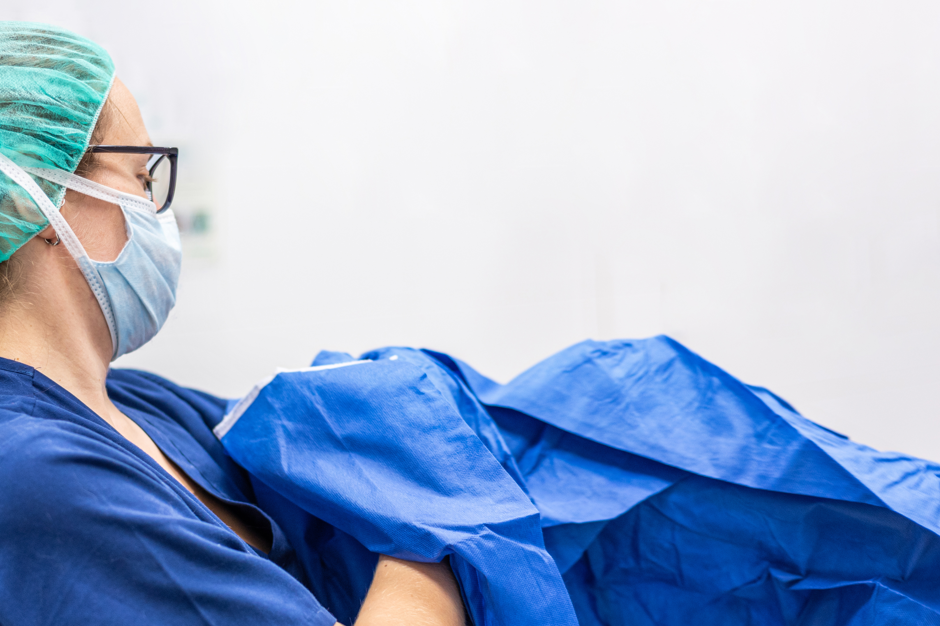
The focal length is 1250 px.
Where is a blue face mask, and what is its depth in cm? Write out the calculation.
Pixel: (132, 269)
Endpoints: (100, 184), (153, 336)
Apparent span = sqrt((153 - 100)^2 + (336 - 184)^2) = 161 px
Real span ≈ 10.8 cm
Distance from the camera = focal length * real span / apparent span = 1250 * 10.8 / 161 = 83.9 cm
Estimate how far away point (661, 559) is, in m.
0.87
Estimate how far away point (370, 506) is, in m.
0.78
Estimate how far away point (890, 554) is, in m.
0.81
